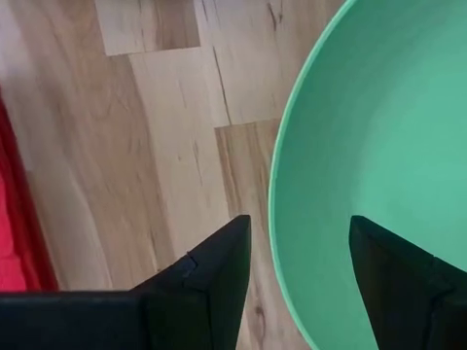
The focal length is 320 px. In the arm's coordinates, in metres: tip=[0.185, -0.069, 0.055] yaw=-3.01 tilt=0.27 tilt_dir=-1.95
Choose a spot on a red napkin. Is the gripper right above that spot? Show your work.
Red napkin: at (7, 265)
Where the gripper would land: (290, 213)
Gap right in the picture: about -0.129 m
Gap up in the picture: about -0.024 m
Picture right, in the arm's axes = (cos(yaw), sin(yaw)) = (cos(-3.01), sin(-3.01)) = (-0.991, -0.131)
Picture up, in the arm's axes = (-sin(yaw), cos(yaw)) = (0.131, -0.991)
Move = gap right * picture right + gap up * picture up = -0.129 * (-0.991, -0.131) + (-0.024) * (0.131, -0.991) = (0.125, 0.041) m
Target = tip + move = (0.185, -0.069) + (0.125, 0.041) = (0.310, -0.028) m
Distance to move = sqrt(0.125^2 + 0.041^2) = 0.132 m
Lined up (within 0.02 m)? 0.132 >= 0.02, so no
